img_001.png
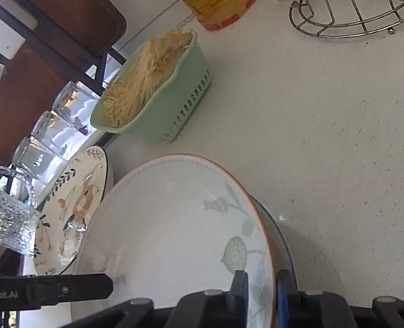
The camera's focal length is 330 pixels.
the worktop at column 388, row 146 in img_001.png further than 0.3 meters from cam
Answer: No.
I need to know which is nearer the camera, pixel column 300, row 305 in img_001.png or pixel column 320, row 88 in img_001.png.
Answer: pixel column 300, row 305 in img_001.png
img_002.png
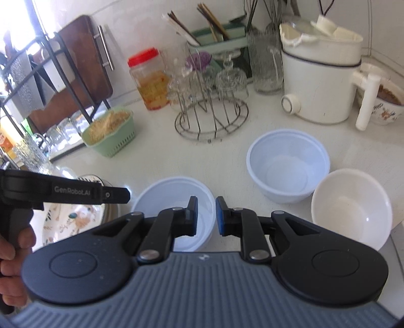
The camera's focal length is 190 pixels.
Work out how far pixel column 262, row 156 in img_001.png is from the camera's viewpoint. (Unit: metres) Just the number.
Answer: 0.268
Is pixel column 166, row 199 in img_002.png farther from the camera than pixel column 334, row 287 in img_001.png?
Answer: Yes.
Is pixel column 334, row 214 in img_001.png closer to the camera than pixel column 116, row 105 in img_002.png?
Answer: Yes.
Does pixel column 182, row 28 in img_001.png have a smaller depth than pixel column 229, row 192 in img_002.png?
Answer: No.
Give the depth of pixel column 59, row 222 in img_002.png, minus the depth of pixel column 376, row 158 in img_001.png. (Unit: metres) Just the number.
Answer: 0.074
